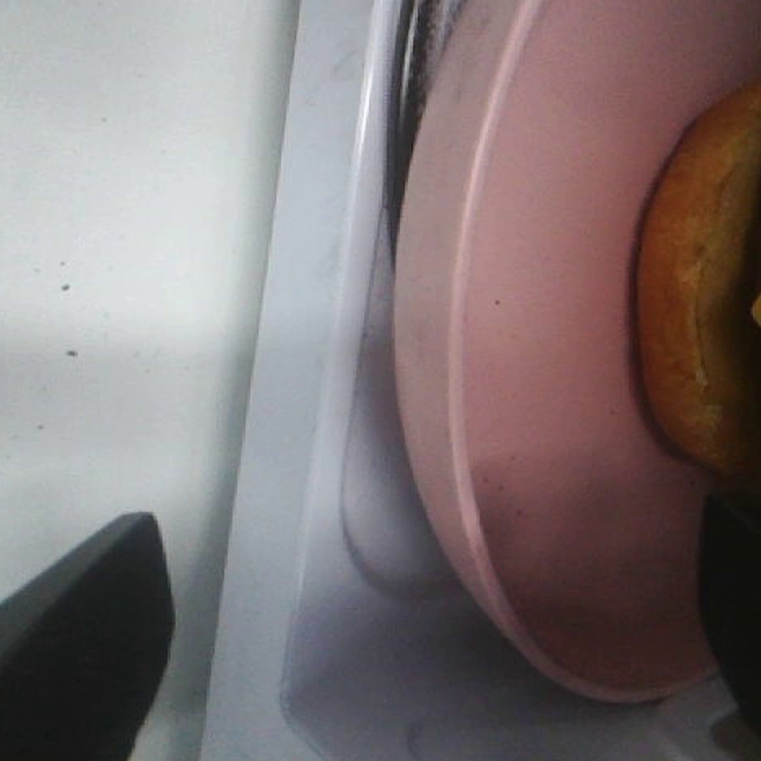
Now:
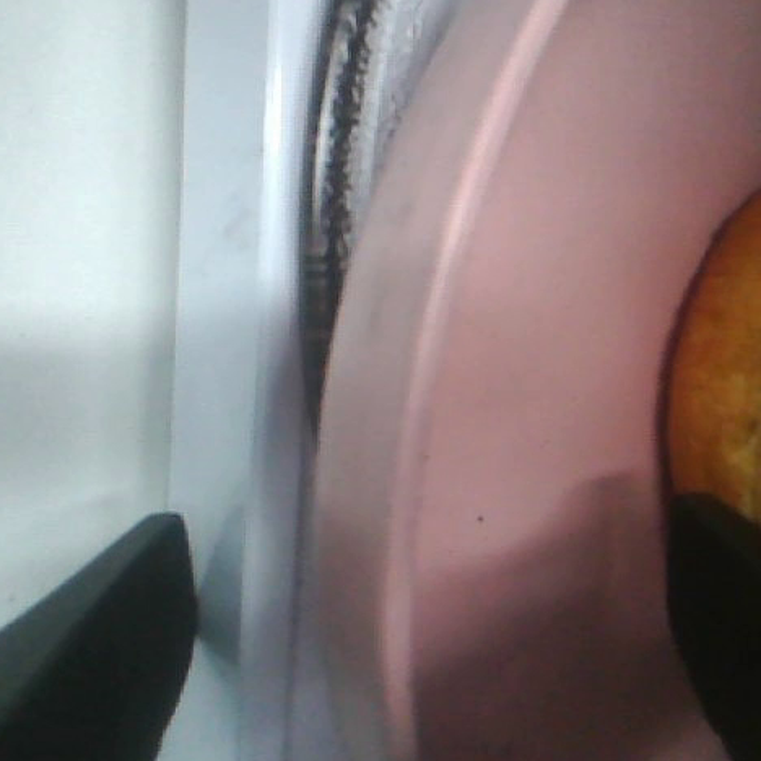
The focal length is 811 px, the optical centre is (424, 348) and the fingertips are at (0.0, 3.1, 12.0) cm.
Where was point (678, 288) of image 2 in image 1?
[654, 166]
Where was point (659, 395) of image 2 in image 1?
[632, 252]
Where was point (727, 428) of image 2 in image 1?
[682, 255]
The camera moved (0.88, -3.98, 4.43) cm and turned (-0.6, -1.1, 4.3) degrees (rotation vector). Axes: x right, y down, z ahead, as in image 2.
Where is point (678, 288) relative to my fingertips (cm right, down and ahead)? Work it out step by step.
In image 1: (654, 166)
Lens distortion: small
Corrected for the turn = (654, 166) rotated by (0.6, 1.1, -4.3) degrees = (657, 139)
Shift in y = 139 - 288 = -149 px
Pixels from centre = 139 - 348 = -209 px
Depth = (focal length × move down - pixels from centre × move ahead) / shift = (811 × (-3.98) - (-209) × 4.43) / (-149) = (-3227.78 - (-925.87)) / (-149) = -2301.91 / (-149) = 15.4 cm
Right of the camera = (x - centre x) × depth / focal length = (678 - 424) × 15.4 / 811 = 4.8 cm
Down from the camera = (y - centre y) × depth / focal length = (288 - 348) × 15.4 / 811 = -1.1 cm
From the fingertips = (right, down, depth) - fingertips = (4.8, -1.1, 15.4) - (0.0, 3.1, 12.0) = (4.8, -4.2, 3.4) cm
Would closing now pinch that exact spot? no
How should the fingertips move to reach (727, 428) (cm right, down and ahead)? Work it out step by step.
In image 1: (682, 255)
Lens distortion: small
Corrected for the turn = (682, 255) rotated by (0.6, 1.1, -4.3) degrees = (692, 226)
Shift in y = 226 - 428 = -202 px
Pixels from centre = 226 - 348 = -122 px
Depth = (focal length × move down - pixels from centre × move ahead) / shift = (811 × (-3.98) - (-122) × 4.43) / (-202) = (-3227.78 - (-540.46)) / (-202) = -2687.32 / (-202) = 13.3 cm
Right of the camera = (x - centre x) × depth / focal length = (727 - 424) × 13.3 / 811 = 5.0 cm
Down from the camera = (y - centre y) × depth / focal length = (428 - 348) × 13.3 / 811 = 1.3 cm
From the fingertips = (right, down, depth) - fingertips = (5.0, 1.3, 13.3) - (0.0, 3.1, 12.0) = (5.0, -1.8, 1.3) cm
Would closing now pinch that exact spot? no
